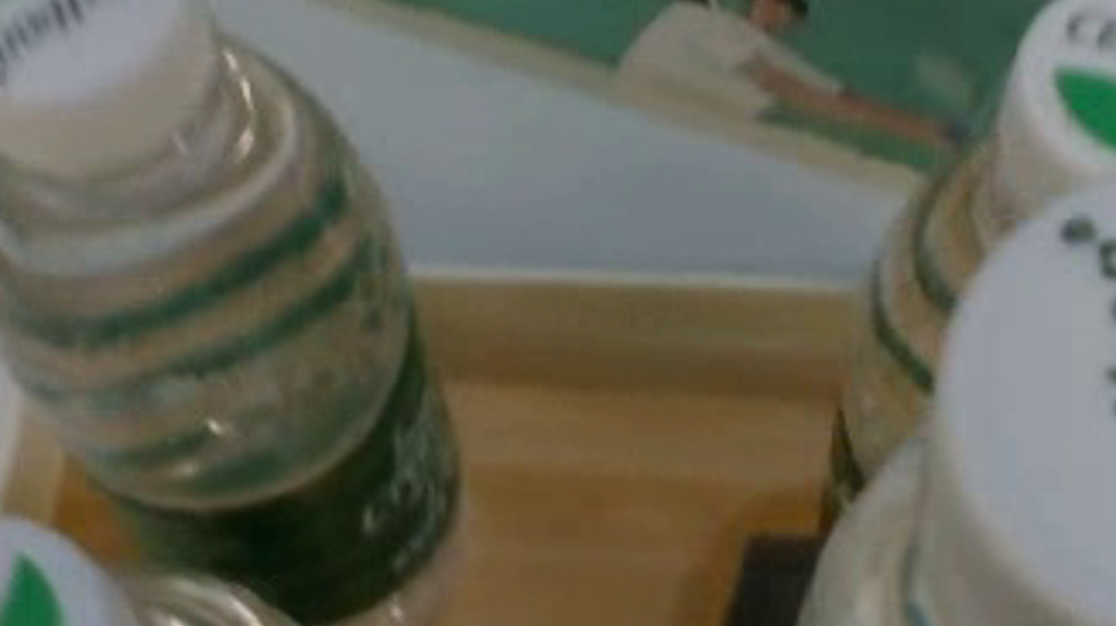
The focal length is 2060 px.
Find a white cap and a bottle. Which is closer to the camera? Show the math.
White cap: pixel (66, 35), depth ≈ 25.0 cm
Bottle: pixel (189, 275), depth ≈ 27.7 cm
Compare the depths: 25.0 < 27.7
Closer to the camera: white cap
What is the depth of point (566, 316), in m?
0.429
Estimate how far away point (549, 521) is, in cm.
42.1
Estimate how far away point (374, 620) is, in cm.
38.8
